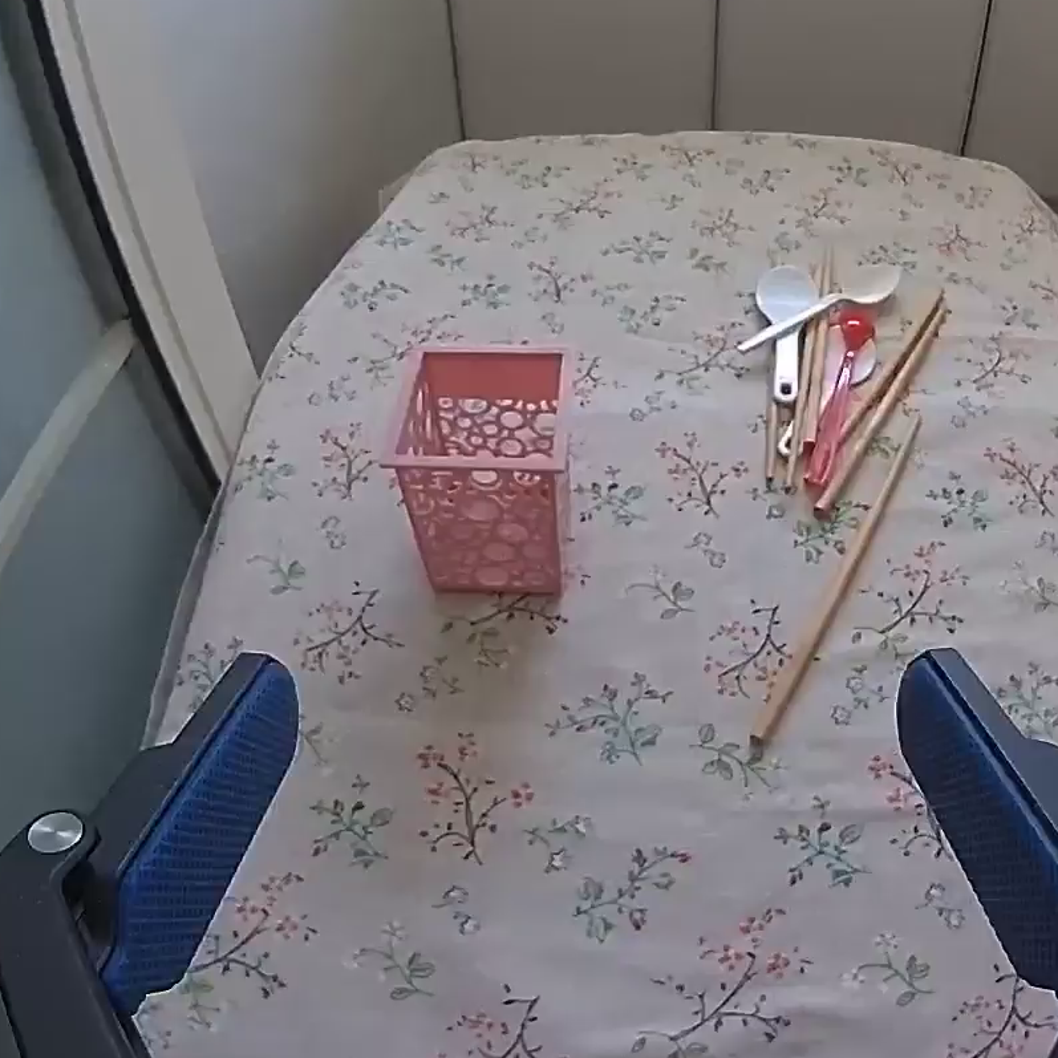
[request] Left or right: which way does the pink basket at (503, 518) travel to reach the white spoon at (879, 278) in this shot?
[reply] right
[request] I need the image direction: is the wooden chopstick at (829, 607) up or down from the pale cloth at (526, 900) in this shot?
[reply] up
[request] To land on the pale cloth at (526, 900), should the white spoon at (879, 278) move up or down on screen?
[reply] down
[request] depth check: moving the white spoon at (879, 278) to the pink basket at (503, 518), does it go closer to the camera or farther from it?
[reply] closer
[request] For grasp planning: is the width of the pink basket at (503, 518) less than 10 cm?
[reply] yes
[request] Would getting the white spoon at (879, 278) to the wooden chopstick at (829, 607) involve moving it closer to the camera or farther from the camera?
[reply] closer
[request] Which is it in the photo: is the white spoon at (879, 278) to the left or to the right of the pale cloth at (526, 900)?
[reply] right
